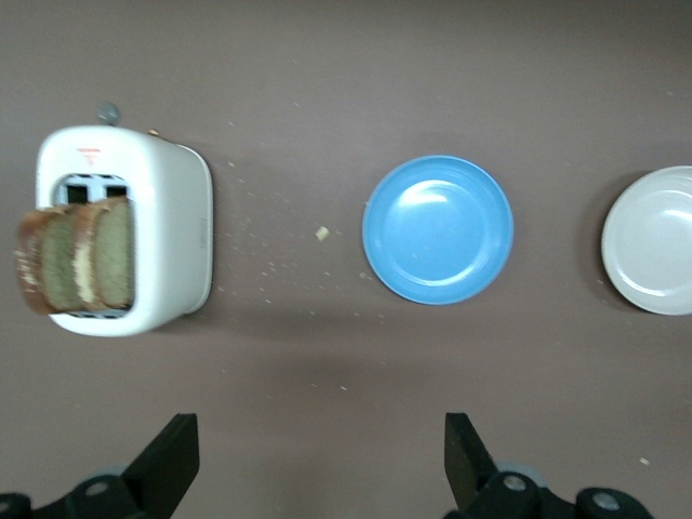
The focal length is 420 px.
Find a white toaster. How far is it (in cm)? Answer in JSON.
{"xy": [162, 238], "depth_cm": 44.3}
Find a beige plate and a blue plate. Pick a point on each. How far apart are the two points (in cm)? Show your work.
Beige plate: pixel (653, 240), depth ≈ 55.7 cm
Blue plate: pixel (438, 229), depth ≈ 57.1 cm
Difference across the image ≈ 28.7 cm
Depth difference = 57.1 − 55.7 = 1.4 cm
Straight-line distance = √(difference across the image² + depth difference²) = √(28.7² + 1.4²) = 28.7 cm
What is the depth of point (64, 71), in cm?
57.0
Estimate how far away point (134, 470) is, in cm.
11.6
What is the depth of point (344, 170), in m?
0.575
